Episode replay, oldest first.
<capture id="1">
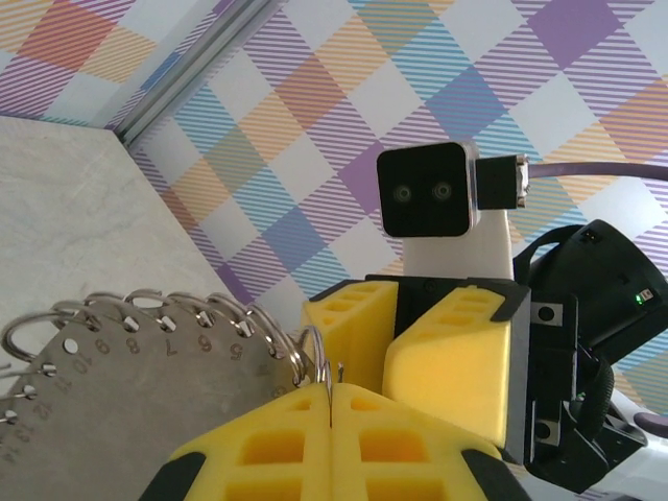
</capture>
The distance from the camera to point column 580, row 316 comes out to 0.21 metres.
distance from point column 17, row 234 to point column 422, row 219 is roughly 0.44 metres
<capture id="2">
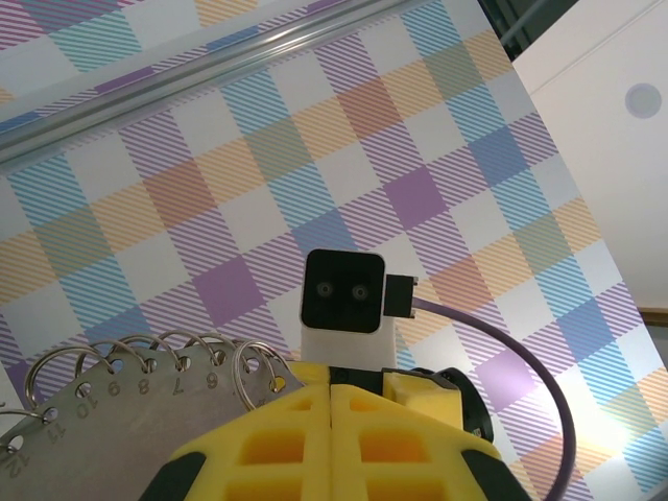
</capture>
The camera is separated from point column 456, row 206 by 0.72 metres.
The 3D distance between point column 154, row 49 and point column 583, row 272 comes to 0.80 metres.
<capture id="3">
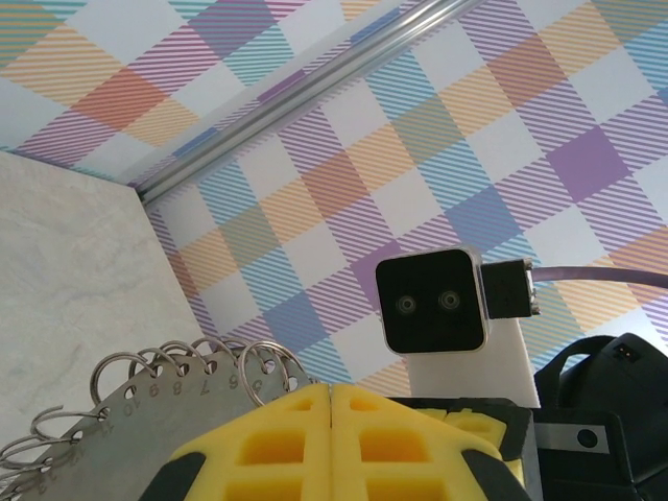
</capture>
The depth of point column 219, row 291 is 0.73 metres.
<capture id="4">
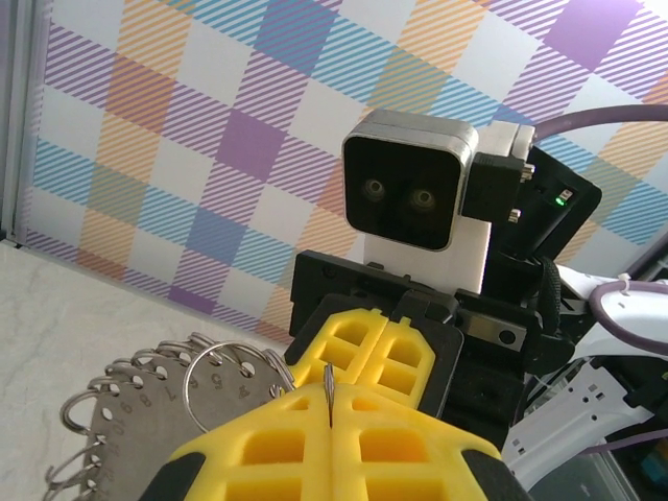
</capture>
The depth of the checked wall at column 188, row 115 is 0.61 metres.
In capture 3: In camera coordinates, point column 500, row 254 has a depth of 0.64 metres.
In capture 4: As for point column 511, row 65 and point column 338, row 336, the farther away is point column 511, row 65.
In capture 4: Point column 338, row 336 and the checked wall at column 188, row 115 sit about 0.57 metres from each other.
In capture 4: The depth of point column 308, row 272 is 0.18 metres.
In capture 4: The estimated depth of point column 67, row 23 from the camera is 0.56 metres.
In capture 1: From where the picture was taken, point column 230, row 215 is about 0.74 metres away.
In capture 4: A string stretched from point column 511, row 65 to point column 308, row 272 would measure 0.54 metres.
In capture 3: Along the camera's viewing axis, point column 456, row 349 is 0.16 metres out.
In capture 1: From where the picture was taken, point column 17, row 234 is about 0.42 metres away.
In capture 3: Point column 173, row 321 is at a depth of 0.59 metres.
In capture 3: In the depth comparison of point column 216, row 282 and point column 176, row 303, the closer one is point column 176, row 303.
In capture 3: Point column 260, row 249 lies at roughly 0.72 metres from the camera.
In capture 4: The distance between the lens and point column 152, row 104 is 0.61 metres.
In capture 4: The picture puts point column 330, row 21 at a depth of 0.55 metres.
